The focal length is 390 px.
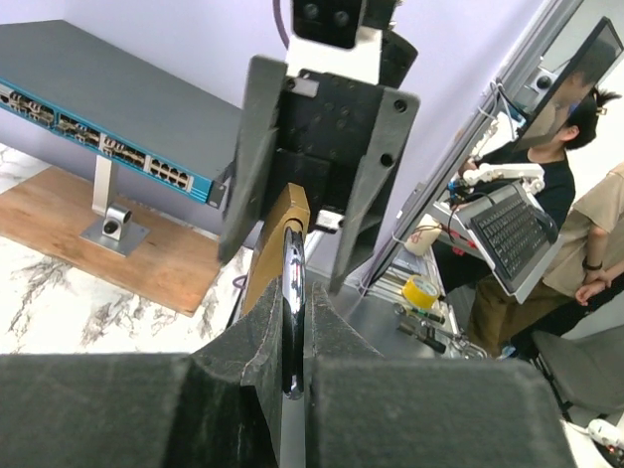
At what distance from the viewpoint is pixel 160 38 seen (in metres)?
0.75

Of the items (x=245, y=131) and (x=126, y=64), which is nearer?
(x=245, y=131)

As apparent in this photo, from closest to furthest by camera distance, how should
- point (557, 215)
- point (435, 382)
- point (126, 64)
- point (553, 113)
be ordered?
point (435, 382)
point (553, 113)
point (126, 64)
point (557, 215)

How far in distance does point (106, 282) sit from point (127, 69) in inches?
15.44

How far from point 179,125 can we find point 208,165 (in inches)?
4.38

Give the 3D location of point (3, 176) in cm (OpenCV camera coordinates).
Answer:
(-64.4, -12.0, 80.9)

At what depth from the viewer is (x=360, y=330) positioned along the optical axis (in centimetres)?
90.4

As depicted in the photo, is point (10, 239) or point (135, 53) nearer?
point (10, 239)

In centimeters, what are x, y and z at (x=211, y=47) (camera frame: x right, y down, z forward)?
(-19.3, -35.7, 74.6)

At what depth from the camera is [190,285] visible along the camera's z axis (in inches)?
30.97

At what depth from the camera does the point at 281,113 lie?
237 millimetres

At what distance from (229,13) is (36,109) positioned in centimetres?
37.2

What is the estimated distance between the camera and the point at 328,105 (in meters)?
0.23

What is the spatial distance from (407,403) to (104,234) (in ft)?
2.79

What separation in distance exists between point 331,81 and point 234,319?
632 mm

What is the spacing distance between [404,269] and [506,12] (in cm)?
70.8

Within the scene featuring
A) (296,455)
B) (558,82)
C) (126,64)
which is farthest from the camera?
(126,64)

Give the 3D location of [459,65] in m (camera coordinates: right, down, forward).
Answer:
(0.277, -0.317, 0.727)

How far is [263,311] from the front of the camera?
0.351ft

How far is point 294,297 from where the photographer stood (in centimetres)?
12.1

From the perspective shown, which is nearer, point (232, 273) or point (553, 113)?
point (553, 113)

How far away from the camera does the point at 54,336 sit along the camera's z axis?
0.61 meters

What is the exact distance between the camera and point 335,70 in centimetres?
23.5
